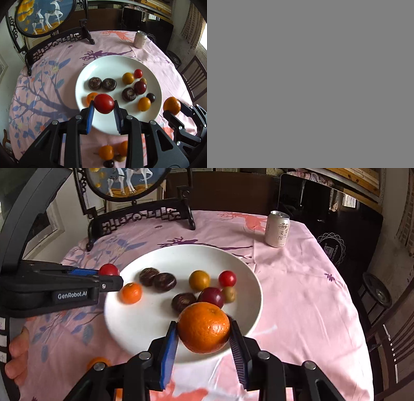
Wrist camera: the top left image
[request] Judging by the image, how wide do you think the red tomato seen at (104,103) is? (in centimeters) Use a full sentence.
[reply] A grasp on the red tomato seen at (104,103) requires a jaw opening of about 3.0cm.
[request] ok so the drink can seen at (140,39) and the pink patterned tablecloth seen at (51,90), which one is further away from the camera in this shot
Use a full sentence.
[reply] As for the drink can seen at (140,39) and the pink patterned tablecloth seen at (51,90), the farther away is the drink can.
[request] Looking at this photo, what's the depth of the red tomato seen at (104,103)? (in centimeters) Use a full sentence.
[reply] The estimated depth of the red tomato seen at (104,103) from the camera is 10.7cm.
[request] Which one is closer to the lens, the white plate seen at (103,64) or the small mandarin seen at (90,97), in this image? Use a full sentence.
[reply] Between the white plate seen at (103,64) and the small mandarin seen at (90,97), the lens is nearest to the small mandarin.
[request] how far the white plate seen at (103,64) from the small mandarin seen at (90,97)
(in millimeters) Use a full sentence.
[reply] The distance of the white plate seen at (103,64) from the small mandarin seen at (90,97) is about 131mm.
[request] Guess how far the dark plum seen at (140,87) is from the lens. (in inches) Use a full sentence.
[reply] From where the picture was taken, the dark plum seen at (140,87) is about 8.0in away.
